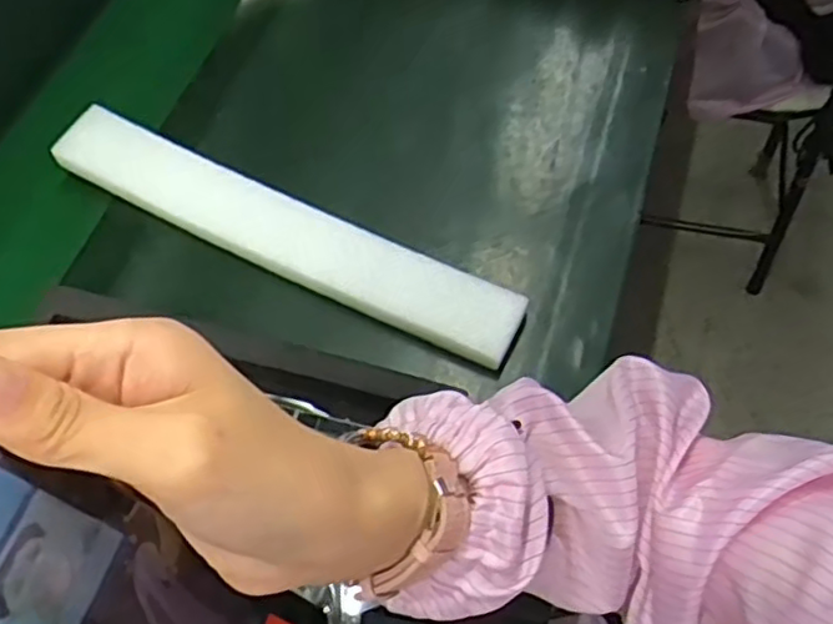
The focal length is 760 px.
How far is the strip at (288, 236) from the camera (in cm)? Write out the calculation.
Endpoints: (61, 133), (515, 337)
Physical size ≈ 36.4 cm
Size in pixels = √((515 - 61)² + (337 - 133)²) = 498 px
Depth = focal length · physical size / size in pixels = 760 · 36.4 / 498 = 55.6 cm
